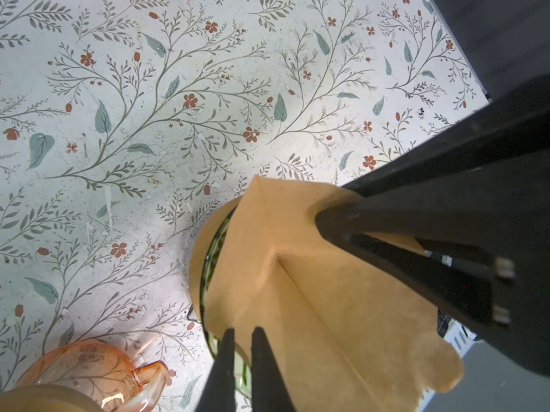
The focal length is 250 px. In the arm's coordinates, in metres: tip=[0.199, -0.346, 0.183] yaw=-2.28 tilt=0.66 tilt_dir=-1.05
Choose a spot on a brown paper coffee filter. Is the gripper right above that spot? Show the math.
Brown paper coffee filter: pixel (362, 352)
Going straight down, the gripper lands at: (230, 328)
Gap right in the picture ≈ 0.061 m
Gap up in the picture ≈ -0.012 m
Picture right, in the arm's axes = (cos(yaw), sin(yaw)) = (cos(-2.28), sin(-2.28)) = (-0.651, -0.759)
Picture up, in the arm's axes = (-sin(yaw), cos(yaw)) = (0.759, -0.651)
Move = gap right × picture right + gap up × picture up = 0.061 × (-0.651, -0.759) + (-0.012) × (0.759, -0.651) = (-0.049, -0.038) m
Goal = tip + move = (0.199, -0.346) + (-0.049, -0.038) = (0.150, -0.384) m
Distance to move = √((-0.049)² + (-0.038)²) = 0.062 m
Lined up (within 0.02 m)? 0.062 ≥ 0.02, so no
